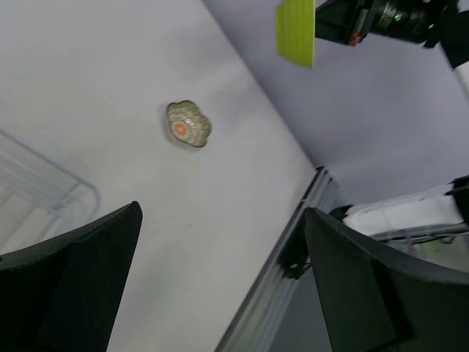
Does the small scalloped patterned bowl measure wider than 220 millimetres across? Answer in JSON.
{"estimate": false}
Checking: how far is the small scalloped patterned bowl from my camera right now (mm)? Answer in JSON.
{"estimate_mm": 585}
